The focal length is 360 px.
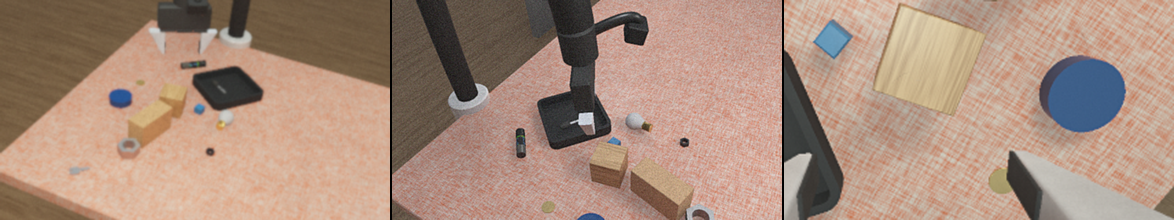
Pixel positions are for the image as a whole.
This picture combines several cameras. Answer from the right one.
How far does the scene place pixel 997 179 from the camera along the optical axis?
0.965 ft

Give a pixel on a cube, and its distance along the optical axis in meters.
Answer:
(832,38), 0.218 meters

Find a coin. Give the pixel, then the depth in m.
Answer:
[1000,182], 0.295 m

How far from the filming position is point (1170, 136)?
1.035 ft

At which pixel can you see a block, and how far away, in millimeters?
[927,59], 204 millimeters

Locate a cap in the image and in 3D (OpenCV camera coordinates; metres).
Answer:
[1082, 92], at (0.066, -0.012, 0.270)

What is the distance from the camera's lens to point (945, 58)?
20.6cm

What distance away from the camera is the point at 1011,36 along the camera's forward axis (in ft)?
0.864

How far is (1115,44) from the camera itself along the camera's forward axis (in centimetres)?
28.2

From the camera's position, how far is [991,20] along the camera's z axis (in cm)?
25.6

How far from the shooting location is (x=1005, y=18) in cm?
25.8
